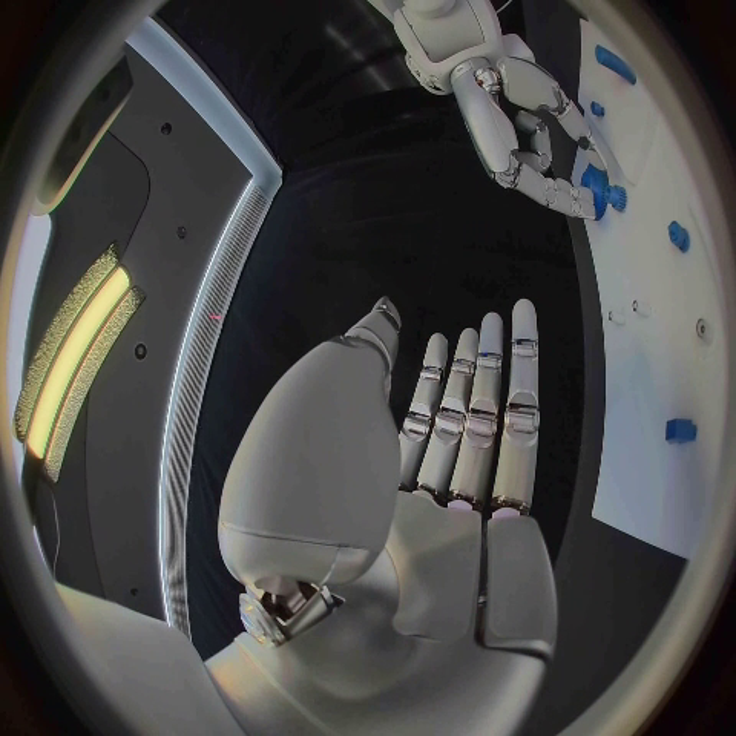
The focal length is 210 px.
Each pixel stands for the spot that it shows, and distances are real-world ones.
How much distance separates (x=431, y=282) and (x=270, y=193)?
4.723ft

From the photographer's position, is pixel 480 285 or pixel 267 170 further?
pixel 267 170

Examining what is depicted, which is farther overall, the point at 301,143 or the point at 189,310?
the point at 301,143

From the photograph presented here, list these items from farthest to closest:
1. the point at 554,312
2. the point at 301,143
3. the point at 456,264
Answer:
the point at 301,143 → the point at 456,264 → the point at 554,312

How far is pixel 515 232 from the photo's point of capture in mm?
550

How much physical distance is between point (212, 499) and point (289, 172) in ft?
6.268

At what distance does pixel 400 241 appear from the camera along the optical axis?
0.721m

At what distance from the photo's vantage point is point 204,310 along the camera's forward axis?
977 mm

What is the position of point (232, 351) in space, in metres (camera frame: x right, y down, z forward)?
(-0.735, -0.065, 0.955)

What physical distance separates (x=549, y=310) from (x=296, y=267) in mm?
1008

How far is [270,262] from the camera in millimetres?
1034

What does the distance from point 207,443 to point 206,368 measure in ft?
1.150

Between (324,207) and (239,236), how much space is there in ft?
2.077

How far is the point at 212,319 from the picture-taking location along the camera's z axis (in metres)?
1.011

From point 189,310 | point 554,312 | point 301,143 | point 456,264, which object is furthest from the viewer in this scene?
point 301,143

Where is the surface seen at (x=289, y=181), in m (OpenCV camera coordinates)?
(-0.649, -1.158, 1.317)

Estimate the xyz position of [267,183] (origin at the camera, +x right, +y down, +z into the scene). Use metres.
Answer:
(-0.796, -1.120, 1.242)

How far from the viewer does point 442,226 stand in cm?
66.9

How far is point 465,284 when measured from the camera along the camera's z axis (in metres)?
0.581

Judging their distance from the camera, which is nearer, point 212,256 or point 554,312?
point 554,312

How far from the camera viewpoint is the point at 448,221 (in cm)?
66.3

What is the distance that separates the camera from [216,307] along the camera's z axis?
3.386 ft

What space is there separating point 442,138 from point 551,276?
833 mm
